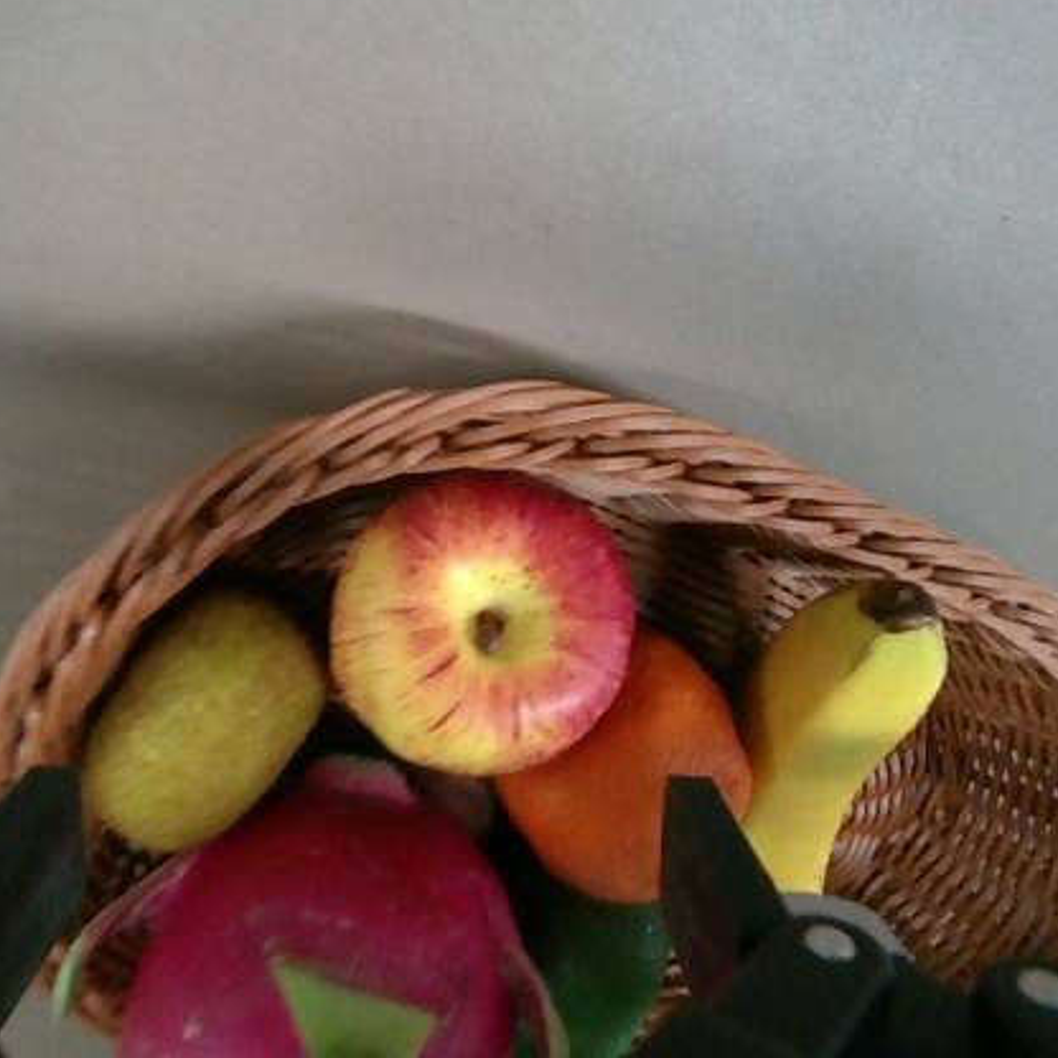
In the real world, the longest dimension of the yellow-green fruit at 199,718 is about 6.5 centimetres.
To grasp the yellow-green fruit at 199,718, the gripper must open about 4.3 centimetres.
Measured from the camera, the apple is 21.4 centimetres away.
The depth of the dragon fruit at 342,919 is 22.1 centimetres.
